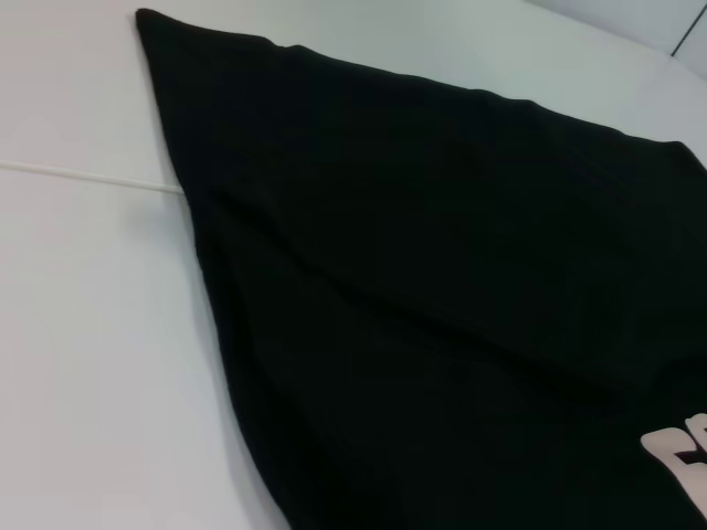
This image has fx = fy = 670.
From where this photo was taken, how far away is the black shirt @ (442, 277)? Answer in a sentence.
Judging by eye, the black shirt @ (442, 277) is 13.3 inches from the camera.
Where along the depth axis is the spot at (468, 366), counting from the camera? Answer in a sentence.
The distance from the camera to the spot at (468, 366) is 11.4 inches.
What's the difference between how far the spot at (484, 146) is and how far the spot at (504, 476) is from the camera? Answer in a sentence.
The depth of the spot at (484, 146) exceeds that of the spot at (504, 476) by 9.6 inches.
For this photo, is the spot at (605, 256) or the spot at (86, 510) closer to the camera? Answer in a sentence.
Of the spot at (605, 256) and the spot at (86, 510), nearest the camera position is the spot at (86, 510).
Find the distance between the spot at (324, 385) and the camera. Answer in a sentence.
Relative to the camera, the spot at (324, 385) sits at a depth of 9.7 inches.
How far does the camera sit from the spot at (444, 420)? Answer in a sentence.
The distance between the lens and the spot at (444, 420) is 10.2 inches.
